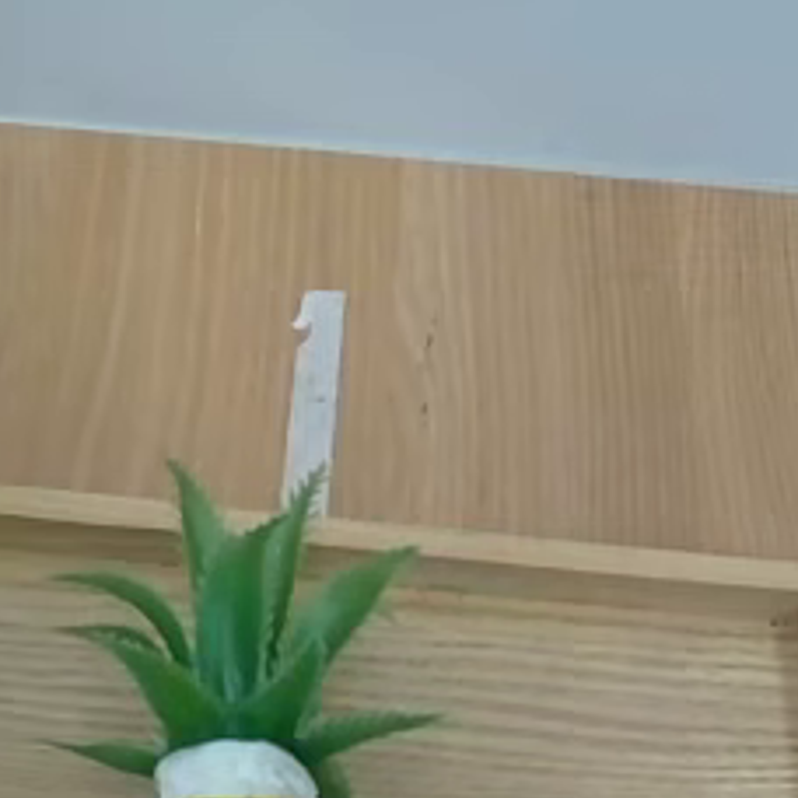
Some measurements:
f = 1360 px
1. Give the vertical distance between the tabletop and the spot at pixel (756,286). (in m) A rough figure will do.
The spot at pixel (756,286) is 0.00 metres above the tabletop.
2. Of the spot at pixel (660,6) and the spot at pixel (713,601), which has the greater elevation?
Of the spot at pixel (660,6) and the spot at pixel (713,601), the spot at pixel (660,6) is higher.
